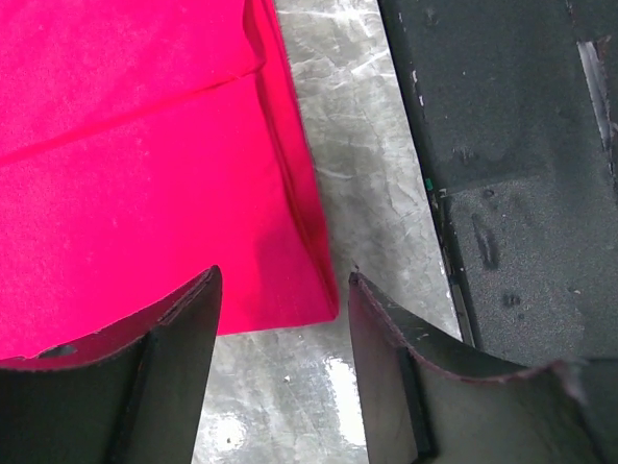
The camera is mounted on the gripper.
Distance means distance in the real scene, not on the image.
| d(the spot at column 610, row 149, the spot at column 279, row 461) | 0.196 m. |
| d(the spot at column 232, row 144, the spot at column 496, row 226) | 0.122 m. |
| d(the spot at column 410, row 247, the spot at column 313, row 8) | 0.117 m. |
